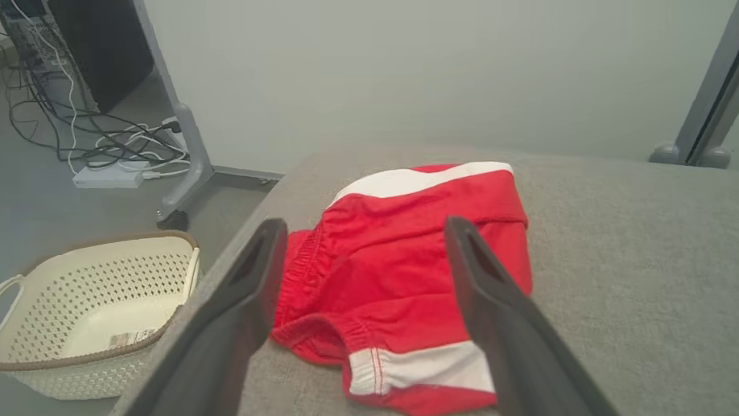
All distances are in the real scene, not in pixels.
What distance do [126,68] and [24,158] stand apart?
0.538 meters

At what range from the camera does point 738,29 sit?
502mm

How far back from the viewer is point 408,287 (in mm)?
238

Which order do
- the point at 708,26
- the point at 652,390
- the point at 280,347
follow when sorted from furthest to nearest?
the point at 708,26 > the point at 280,347 > the point at 652,390

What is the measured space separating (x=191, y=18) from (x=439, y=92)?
0.476 metres

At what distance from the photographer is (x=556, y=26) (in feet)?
1.842

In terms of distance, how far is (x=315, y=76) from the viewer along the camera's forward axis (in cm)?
72.7

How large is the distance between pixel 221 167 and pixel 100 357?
54.1 centimetres

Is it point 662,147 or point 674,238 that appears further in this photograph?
point 662,147

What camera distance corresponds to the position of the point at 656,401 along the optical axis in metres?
0.203

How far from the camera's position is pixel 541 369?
0.064m

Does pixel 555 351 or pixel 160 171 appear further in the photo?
pixel 160 171

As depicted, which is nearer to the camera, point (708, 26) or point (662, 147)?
point (708, 26)

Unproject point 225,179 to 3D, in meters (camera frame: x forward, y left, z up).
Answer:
(0.998, 0.361, 0.072)

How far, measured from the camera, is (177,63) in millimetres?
800

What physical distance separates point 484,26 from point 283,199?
416 mm

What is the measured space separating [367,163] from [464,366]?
0.256 metres

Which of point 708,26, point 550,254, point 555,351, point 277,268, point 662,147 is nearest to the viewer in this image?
point 555,351

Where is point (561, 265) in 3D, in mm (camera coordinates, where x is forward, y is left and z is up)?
(279, -136, -41)

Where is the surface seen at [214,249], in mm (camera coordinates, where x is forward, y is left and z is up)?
(819, 318, -87)

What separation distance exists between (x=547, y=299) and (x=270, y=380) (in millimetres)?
182

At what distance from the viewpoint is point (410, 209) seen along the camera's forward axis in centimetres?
28.9

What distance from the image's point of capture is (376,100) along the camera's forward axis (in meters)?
0.721
